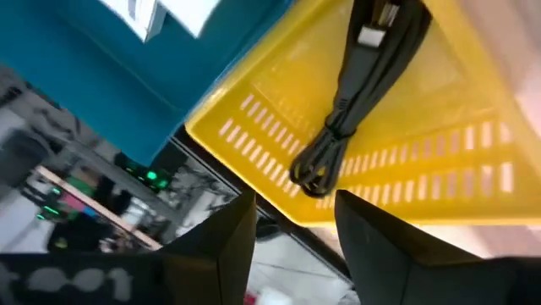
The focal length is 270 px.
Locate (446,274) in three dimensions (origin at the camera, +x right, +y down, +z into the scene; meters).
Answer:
(0.031, 0.021, 0.048)

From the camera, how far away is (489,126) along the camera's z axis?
0.412 feet

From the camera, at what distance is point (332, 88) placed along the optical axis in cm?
16.8

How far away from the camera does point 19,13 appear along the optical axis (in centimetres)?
22.8

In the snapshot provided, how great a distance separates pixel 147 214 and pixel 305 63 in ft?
9.561

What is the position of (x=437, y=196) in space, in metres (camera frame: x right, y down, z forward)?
(0.079, 0.020, 0.130)

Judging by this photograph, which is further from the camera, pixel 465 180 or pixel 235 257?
pixel 465 180

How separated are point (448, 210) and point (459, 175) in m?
0.017

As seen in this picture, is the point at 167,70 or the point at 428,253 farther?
the point at 167,70

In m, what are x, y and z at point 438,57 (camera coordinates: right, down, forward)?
(0.076, -0.045, 0.124)

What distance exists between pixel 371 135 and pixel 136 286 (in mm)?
169

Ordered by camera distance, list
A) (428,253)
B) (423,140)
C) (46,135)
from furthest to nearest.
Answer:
(46,135) > (423,140) > (428,253)

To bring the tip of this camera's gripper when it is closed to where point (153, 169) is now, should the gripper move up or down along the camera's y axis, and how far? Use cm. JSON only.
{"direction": "down", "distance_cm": 10.9}

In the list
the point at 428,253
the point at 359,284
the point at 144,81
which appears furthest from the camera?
the point at 144,81

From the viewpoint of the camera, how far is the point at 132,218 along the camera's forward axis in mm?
2651

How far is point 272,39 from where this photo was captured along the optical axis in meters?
0.094

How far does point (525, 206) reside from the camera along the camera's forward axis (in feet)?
0.327

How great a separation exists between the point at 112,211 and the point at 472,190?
9.917ft

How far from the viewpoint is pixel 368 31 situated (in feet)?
0.319

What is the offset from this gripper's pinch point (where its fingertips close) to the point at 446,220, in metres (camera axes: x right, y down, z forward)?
(0.068, 0.010, 0.013)

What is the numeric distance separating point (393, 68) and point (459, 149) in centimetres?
5.8

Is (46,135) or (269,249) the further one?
(46,135)

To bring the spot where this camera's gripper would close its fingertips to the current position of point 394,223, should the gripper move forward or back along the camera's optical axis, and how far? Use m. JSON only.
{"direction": "back", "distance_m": 0.034}

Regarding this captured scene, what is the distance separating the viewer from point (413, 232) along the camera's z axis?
0.070m

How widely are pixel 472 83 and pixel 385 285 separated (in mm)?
107

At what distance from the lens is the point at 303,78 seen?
0.173m

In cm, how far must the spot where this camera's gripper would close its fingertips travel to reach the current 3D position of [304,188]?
9.1
